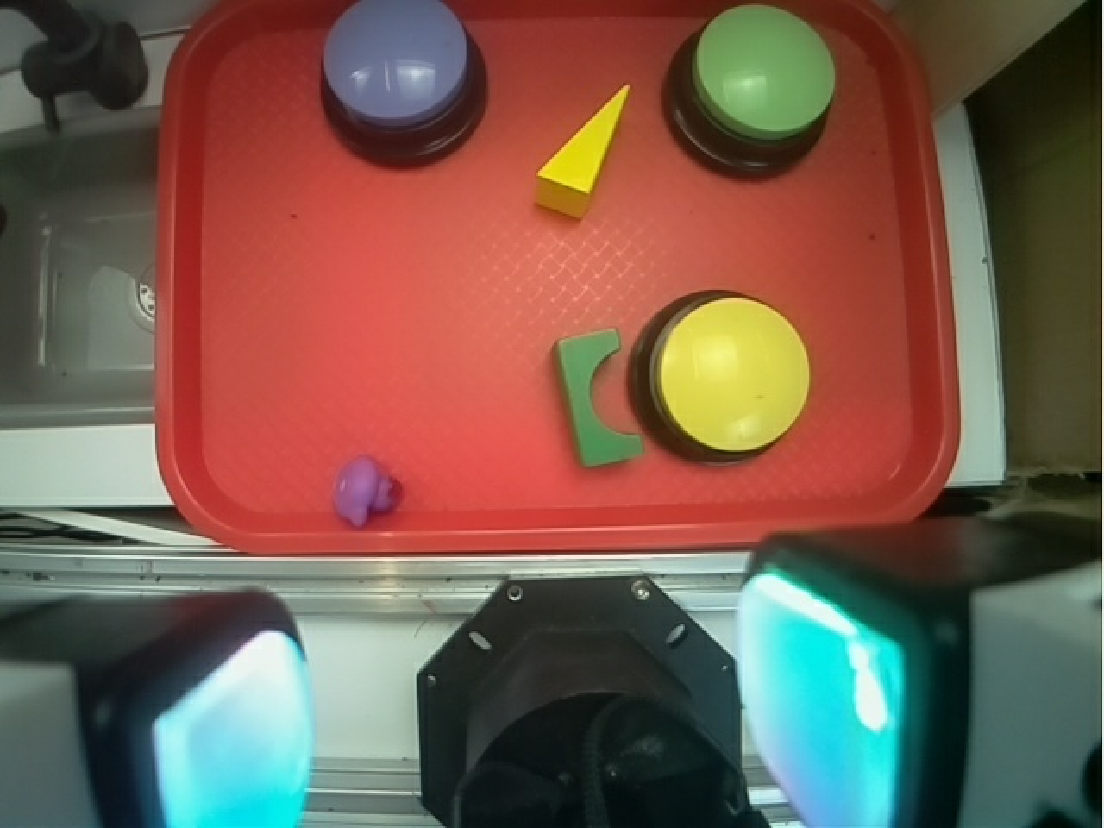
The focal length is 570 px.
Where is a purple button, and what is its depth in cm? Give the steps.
Position in the image: (401, 71)
Edge pixels: (323, 82), (485, 82)
Size in pixels = 485 - 323 = 162 px
Actual size ≈ 8.0 cm
Distance from the camera = focal length × actual size / size in pixels = 570 × 8.0 / 162 = 28.1 cm
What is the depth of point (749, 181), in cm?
29.7
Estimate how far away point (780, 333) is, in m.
0.263
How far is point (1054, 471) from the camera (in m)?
0.269
